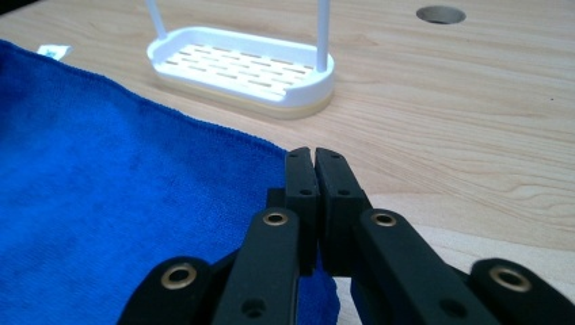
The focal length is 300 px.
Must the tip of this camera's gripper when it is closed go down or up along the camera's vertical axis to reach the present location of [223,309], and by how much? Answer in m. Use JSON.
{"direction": "down", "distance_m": 0.017}

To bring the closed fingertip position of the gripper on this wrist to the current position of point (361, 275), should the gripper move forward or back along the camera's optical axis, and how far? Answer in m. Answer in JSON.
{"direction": "back", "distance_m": 0.041}

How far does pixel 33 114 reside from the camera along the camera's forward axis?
21.8cm

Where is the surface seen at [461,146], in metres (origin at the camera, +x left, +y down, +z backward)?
(-0.111, -0.010, -0.185)

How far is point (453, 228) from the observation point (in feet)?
0.489

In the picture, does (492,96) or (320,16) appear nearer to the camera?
(320,16)

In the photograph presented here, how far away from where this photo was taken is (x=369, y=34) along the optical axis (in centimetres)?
29.7

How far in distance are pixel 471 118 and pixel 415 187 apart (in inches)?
3.09

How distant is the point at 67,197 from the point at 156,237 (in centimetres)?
7.2

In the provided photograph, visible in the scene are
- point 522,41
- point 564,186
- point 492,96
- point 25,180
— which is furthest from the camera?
point 522,41

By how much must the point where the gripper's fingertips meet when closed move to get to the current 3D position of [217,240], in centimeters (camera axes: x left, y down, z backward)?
(4.4, 3.3, -3.6)

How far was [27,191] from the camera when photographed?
0.182 m

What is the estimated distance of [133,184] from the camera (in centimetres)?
18.0

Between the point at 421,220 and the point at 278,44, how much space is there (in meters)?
0.178

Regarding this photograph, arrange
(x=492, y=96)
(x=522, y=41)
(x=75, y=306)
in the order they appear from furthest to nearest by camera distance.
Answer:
(x=522, y=41)
(x=492, y=96)
(x=75, y=306)

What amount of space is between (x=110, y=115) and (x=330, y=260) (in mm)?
204

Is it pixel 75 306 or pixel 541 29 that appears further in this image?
pixel 541 29

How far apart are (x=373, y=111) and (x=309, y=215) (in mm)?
156

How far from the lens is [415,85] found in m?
0.233

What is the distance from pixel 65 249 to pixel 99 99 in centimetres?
11.6

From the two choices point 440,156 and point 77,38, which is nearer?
point 440,156

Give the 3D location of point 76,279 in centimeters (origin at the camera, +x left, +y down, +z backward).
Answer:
(10.0, 5.6, -13.9)

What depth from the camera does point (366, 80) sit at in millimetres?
242

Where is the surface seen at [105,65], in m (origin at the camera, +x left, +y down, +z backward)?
(0.183, -0.097, -0.294)

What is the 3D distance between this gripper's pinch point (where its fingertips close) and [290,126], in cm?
10.3

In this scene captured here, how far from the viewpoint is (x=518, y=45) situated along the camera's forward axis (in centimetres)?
26.3

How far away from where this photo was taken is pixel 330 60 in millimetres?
215
